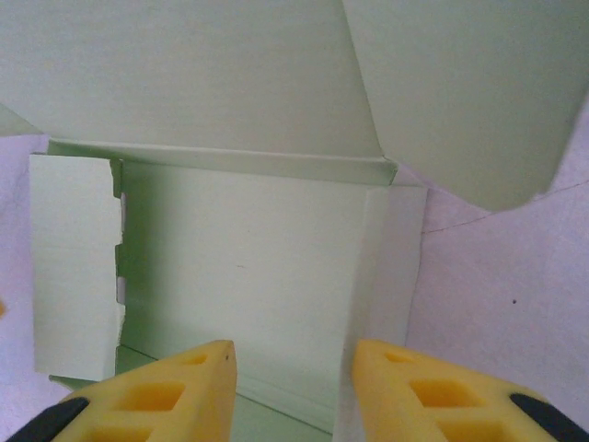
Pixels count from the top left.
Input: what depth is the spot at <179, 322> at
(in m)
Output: 0.170 m from the camera.
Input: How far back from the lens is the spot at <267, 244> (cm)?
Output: Roughly 14.5 cm from the viewpoint.
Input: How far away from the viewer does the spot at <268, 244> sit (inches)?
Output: Looks like 5.7 in.
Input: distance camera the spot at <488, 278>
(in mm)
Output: That's 113 mm.
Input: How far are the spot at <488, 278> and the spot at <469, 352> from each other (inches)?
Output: About 1.0 in.
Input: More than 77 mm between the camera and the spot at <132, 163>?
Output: yes
